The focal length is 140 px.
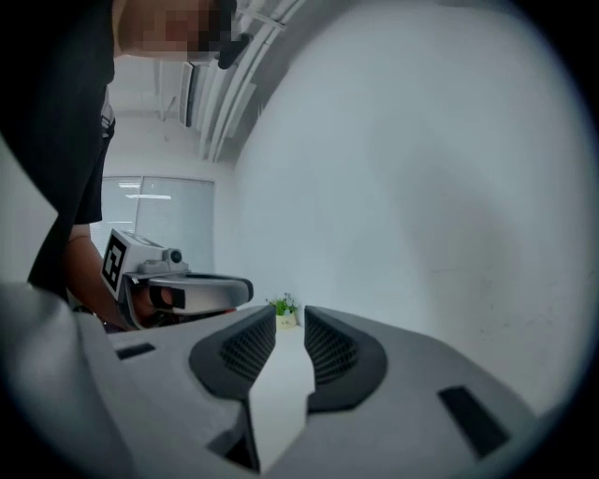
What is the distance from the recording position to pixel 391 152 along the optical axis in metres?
0.34

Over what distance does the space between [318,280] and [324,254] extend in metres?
0.12

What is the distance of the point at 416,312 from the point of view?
29.9 centimetres

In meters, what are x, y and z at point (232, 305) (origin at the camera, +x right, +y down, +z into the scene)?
(-0.059, 0.060, 0.113)

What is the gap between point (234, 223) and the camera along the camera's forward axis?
70.95 inches

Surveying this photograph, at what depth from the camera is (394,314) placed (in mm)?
349

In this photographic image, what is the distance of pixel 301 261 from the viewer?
2.221ft

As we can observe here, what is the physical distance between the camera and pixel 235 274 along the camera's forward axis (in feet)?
5.69

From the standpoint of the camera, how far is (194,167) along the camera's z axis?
1.57 meters

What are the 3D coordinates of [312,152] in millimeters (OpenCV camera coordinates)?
(61, -405, 599)

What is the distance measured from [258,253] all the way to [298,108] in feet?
3.40

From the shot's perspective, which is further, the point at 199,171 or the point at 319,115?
the point at 199,171

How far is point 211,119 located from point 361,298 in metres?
1.99

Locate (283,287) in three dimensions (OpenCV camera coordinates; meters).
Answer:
(-0.096, 0.294, 0.819)

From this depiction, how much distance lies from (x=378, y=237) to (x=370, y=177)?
19.3 cm

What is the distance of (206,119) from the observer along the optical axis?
1.07m

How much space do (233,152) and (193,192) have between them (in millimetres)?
897

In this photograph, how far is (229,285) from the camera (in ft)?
0.38

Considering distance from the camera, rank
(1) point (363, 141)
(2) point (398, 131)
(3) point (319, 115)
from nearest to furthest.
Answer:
(2) point (398, 131) < (1) point (363, 141) < (3) point (319, 115)

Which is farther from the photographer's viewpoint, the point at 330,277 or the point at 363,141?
the point at 330,277

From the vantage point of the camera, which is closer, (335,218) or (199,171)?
(335,218)

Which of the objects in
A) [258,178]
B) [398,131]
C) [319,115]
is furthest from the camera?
[258,178]

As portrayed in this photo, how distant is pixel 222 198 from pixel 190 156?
2.632 ft
